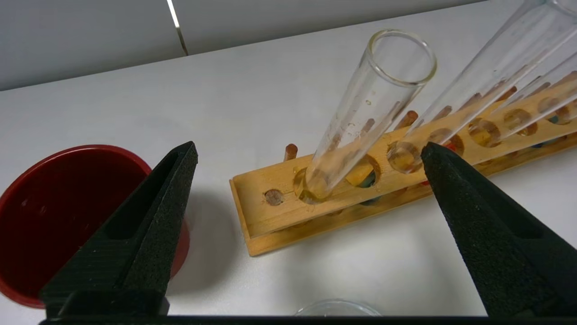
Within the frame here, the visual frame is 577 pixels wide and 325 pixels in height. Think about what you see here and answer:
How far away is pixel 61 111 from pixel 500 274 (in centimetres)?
34.7

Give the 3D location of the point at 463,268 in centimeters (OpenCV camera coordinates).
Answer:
(14.5, 8.8, 23.5)

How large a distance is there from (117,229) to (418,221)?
0.237 metres

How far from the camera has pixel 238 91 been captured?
299 mm

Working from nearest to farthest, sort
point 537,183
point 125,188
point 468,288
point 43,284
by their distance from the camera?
point 43,284, point 125,188, point 468,288, point 537,183

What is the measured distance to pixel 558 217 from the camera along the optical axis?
25.9 centimetres

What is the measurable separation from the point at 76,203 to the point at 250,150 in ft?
0.453

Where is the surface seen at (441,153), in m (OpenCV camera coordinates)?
(0.061, -0.003, 0.113)

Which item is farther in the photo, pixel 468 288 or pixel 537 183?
pixel 537 183

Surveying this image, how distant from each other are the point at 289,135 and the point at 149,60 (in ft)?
0.585

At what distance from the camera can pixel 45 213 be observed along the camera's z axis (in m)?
0.168

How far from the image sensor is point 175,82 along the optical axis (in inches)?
11.78

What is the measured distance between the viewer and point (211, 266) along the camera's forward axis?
0.744 feet

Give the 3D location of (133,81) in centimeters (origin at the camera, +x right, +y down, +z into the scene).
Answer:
(-15.6, -8.0, 29.6)

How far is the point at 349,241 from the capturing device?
0.240 m

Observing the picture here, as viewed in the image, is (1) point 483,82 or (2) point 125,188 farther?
(2) point 125,188

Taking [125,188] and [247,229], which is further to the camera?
[125,188]

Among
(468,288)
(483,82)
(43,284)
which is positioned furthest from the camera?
(468,288)

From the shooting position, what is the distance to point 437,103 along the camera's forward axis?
0.465 ft

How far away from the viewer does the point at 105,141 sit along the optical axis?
26.7 centimetres

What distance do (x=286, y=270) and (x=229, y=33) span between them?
0.251 m

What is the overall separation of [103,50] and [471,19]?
434 millimetres

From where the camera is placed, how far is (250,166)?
0.264m
